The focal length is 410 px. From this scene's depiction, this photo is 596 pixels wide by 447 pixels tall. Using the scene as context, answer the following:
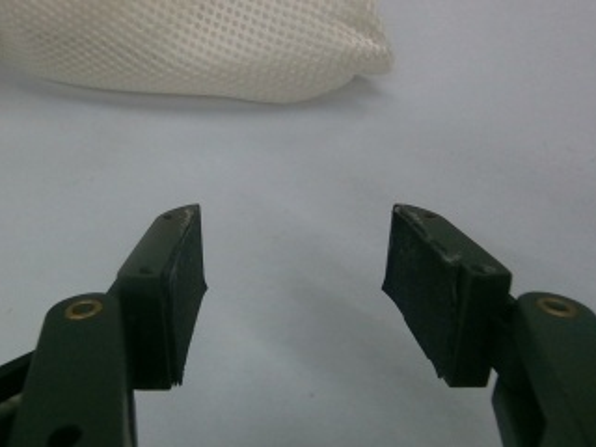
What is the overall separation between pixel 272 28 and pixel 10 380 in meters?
0.171

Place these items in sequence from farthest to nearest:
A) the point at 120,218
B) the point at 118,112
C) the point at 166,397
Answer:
the point at 118,112 > the point at 120,218 > the point at 166,397

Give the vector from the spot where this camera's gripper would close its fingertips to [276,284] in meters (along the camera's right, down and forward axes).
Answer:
(-0.010, 0.016, 0.038)

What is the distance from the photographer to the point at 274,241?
6.27 inches

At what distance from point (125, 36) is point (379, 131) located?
13.0cm

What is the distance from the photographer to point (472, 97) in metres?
0.186

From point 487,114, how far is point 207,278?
0.138m

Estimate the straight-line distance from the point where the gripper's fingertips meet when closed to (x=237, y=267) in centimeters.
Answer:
5.0

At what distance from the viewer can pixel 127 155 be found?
18.8 cm

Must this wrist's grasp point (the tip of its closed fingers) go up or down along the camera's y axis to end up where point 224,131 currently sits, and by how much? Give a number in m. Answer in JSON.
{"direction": "up", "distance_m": 0.050}

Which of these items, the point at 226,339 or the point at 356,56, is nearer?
the point at 226,339

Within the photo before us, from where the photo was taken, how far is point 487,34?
20.5 centimetres

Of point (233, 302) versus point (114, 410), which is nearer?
point (114, 410)

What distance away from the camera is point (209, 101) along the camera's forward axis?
200 mm

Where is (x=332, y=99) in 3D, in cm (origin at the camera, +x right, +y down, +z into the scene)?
(1.6, -5.9, 19.3)

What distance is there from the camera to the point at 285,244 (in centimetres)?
15.8

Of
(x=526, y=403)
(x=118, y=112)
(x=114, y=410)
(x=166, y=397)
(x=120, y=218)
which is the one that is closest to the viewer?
(x=114, y=410)

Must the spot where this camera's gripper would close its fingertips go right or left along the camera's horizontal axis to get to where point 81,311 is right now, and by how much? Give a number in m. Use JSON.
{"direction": "left", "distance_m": 0.038}

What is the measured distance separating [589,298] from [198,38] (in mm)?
189

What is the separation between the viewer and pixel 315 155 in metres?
0.178

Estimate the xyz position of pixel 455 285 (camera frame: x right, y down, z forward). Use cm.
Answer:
(2.9, 1.2, 7.7)

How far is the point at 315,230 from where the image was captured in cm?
16.0

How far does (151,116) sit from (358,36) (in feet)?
0.350

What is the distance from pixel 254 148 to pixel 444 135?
83 mm

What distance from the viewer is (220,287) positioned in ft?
0.497

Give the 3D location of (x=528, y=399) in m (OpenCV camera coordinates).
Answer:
(0.038, 0.029, 0.069)
